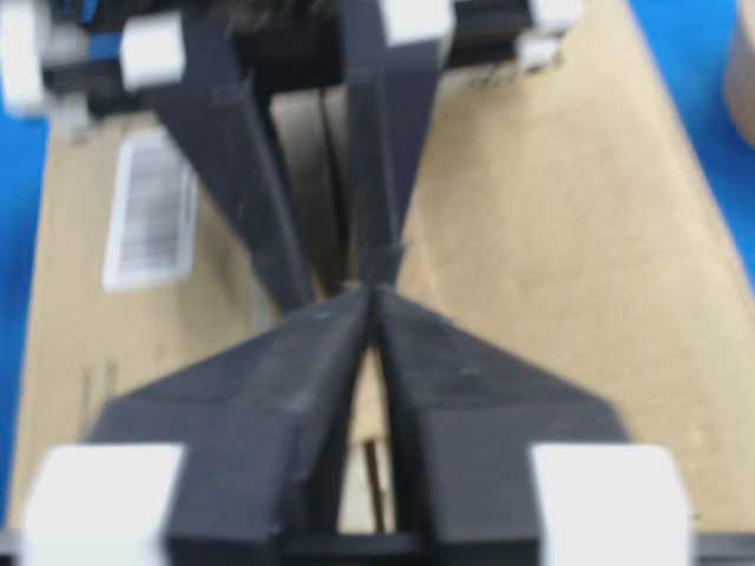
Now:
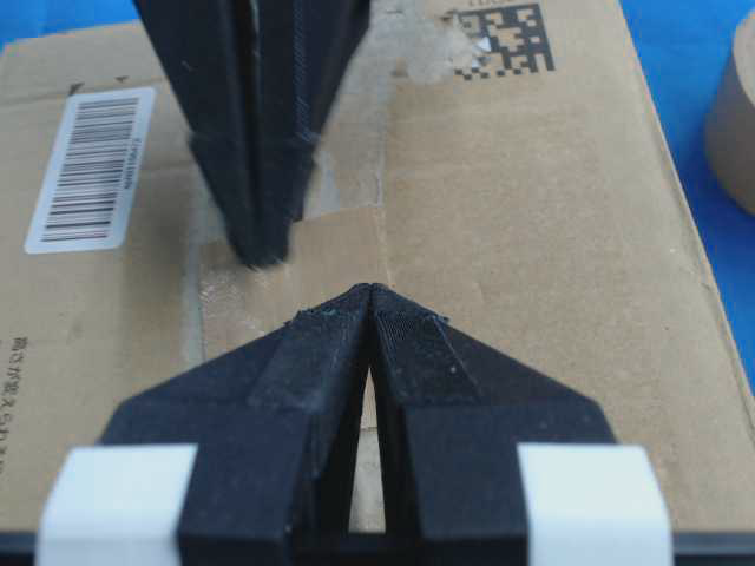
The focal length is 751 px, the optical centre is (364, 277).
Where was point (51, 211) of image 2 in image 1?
[121, 247]
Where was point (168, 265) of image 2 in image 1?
[232, 288]
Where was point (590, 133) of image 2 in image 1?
[606, 125]
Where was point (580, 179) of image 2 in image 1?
[600, 170]
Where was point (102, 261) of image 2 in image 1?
[173, 289]
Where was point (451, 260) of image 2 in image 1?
[488, 258]
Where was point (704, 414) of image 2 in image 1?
[732, 379]
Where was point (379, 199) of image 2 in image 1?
[416, 208]
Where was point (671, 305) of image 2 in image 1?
[694, 281]
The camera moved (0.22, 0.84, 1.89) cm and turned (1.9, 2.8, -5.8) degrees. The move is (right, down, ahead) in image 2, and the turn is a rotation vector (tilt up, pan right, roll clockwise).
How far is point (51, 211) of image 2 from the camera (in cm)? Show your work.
Match in image 1: (121, 247)
Lens distortion: small
Without the rotation = (121, 247) rotated by (-1.9, -2.8, 5.8) degrees = (83, 245)
Shift in y = 245 - 211 = 34 px
Pixels from centre = 245 - 277 = -32 px
Depth = (focal length * move down - pixels from centre * move ahead) / shift = (751 * 0.84 - (-32) * 1.89) / 34 = (630.84 - (-60.48)) / 34 = 691.32 / 34 = 20.3 cm
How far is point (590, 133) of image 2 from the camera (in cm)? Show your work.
Match in image 1: (606, 125)
Lens distortion: small
Without the rotation = (606, 125) rotated by (-1.9, -2.8, 5.8) degrees = (577, 176)
Shift in y = 176 - 133 = 43 px
Pixels from centre = 176 - 277 = -101 px
Depth = (focal length * move down - pixels from centre * move ahead) / shift = (751 * 0.84 - (-101) * 1.89) / 43 = (630.84 - (-190.89)) / 43 = 821.73 / 43 = 19.1 cm
